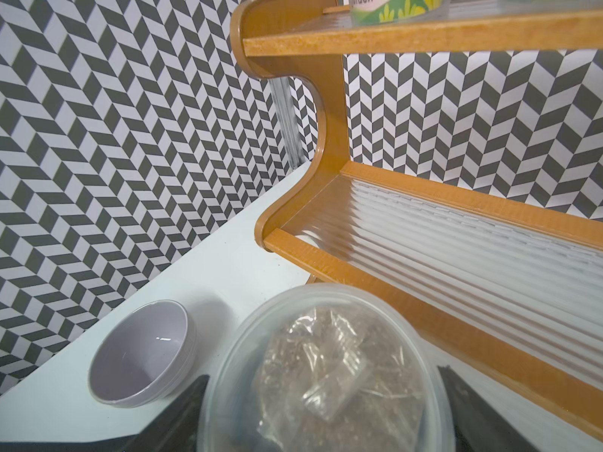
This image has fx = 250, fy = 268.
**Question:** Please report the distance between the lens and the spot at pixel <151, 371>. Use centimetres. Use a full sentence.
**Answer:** Along the camera's viewing axis, the spot at pixel <151, 371> is 33.1 cm out.

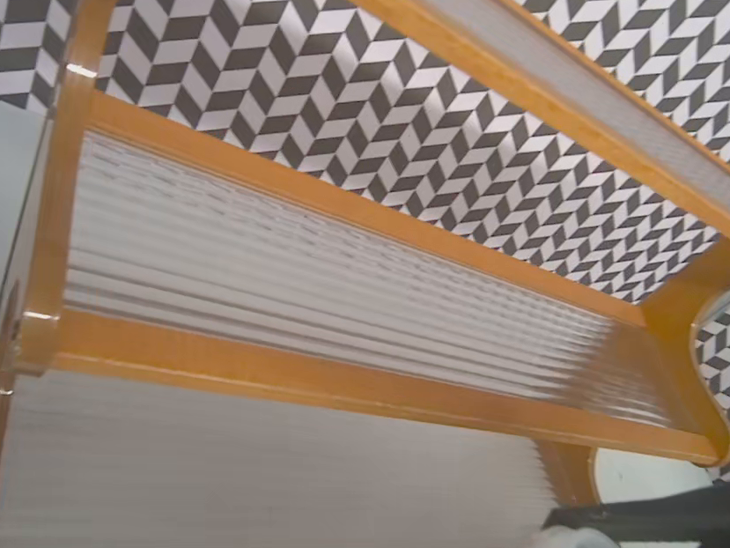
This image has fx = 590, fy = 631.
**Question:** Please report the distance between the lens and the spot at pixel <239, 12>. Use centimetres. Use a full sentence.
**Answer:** Along the camera's viewing axis, the spot at pixel <239, 12> is 48.7 cm out.

